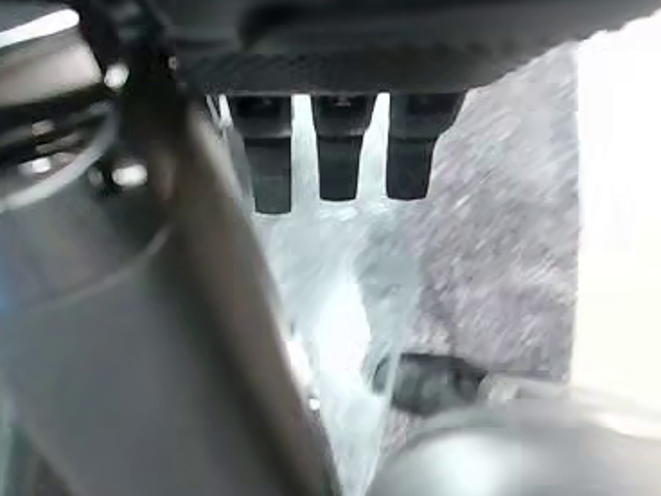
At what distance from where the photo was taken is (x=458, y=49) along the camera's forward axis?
0.066m

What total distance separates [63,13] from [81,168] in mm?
14

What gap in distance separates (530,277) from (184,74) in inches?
23.88

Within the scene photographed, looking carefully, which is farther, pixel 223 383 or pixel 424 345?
pixel 424 345

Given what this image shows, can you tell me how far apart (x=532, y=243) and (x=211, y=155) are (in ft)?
2.002

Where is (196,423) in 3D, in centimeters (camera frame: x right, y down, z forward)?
(-1.6, 2.0, 6.1)

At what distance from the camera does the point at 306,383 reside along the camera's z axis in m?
0.083

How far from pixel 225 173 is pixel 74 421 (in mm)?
33

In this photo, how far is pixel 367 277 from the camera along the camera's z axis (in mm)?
628

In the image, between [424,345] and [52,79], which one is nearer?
[52,79]

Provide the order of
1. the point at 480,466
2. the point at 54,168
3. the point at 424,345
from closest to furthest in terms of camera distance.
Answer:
the point at 54,168
the point at 480,466
the point at 424,345

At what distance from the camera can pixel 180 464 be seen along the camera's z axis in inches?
2.53

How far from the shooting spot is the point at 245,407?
6.5cm

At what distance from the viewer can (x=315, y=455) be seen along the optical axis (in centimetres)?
8.2

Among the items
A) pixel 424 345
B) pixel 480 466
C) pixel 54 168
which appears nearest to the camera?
pixel 54 168

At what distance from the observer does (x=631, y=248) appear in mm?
625

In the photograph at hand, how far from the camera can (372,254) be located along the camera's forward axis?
0.630 m

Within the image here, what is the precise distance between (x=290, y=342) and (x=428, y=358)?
557 mm

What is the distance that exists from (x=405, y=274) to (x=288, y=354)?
55.8 cm

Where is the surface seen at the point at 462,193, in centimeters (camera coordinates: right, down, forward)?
(14.9, -6.3, 63.4)

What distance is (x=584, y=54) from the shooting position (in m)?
0.652

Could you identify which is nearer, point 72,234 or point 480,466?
point 72,234

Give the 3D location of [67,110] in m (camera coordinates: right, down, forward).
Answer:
(-0.025, -0.013, 0.048)
